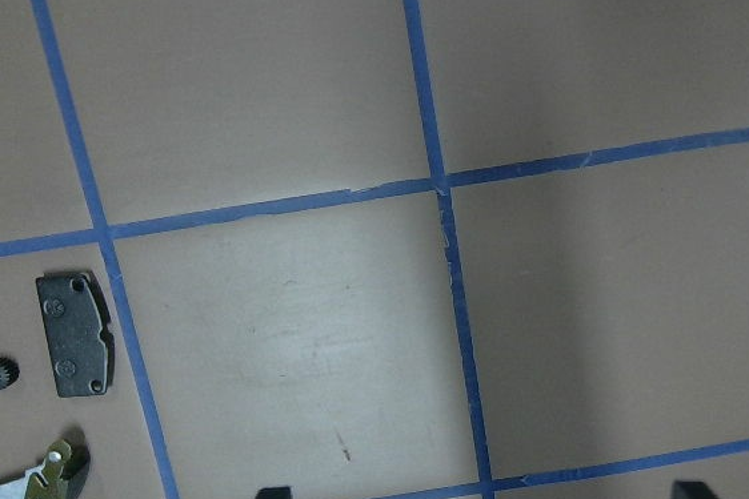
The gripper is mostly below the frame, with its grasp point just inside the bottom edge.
**What forward distance along the gripper's axis separates the fingertips from the small black gear at (9, 371)? Answer in a sentence.**
Depth-wise, along the approach, the small black gear at (9, 371) lies in front of the fingers by 28.2cm.

**left or right of the jaws: the small black gear at (9, 371)
Answer in a sentence.**
Relative to the end effector, the small black gear at (9, 371) falls on the left.

